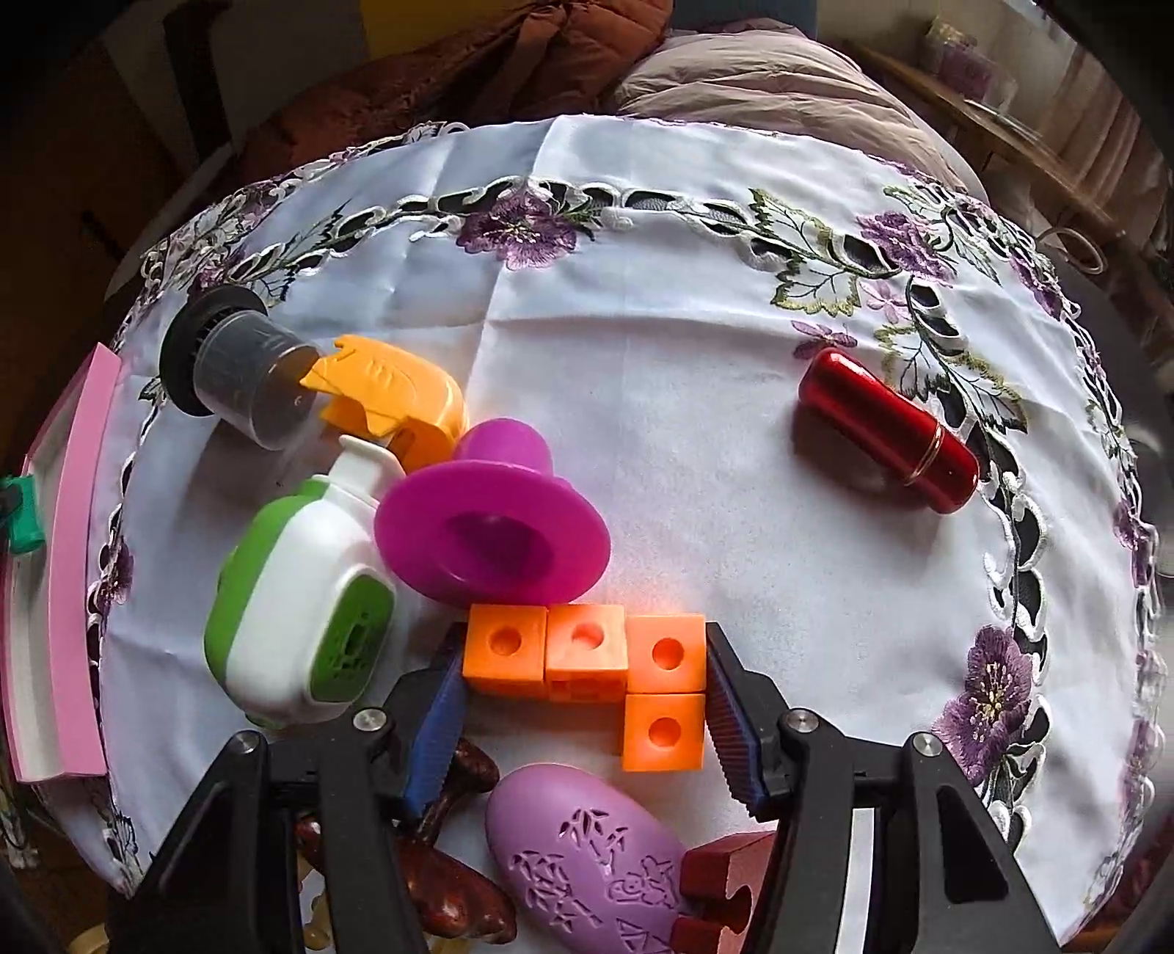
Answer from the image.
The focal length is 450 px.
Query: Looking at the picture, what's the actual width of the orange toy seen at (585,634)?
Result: I'd estimate 1.9 cm.
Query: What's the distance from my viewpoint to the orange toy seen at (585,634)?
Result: About 10.5 cm.
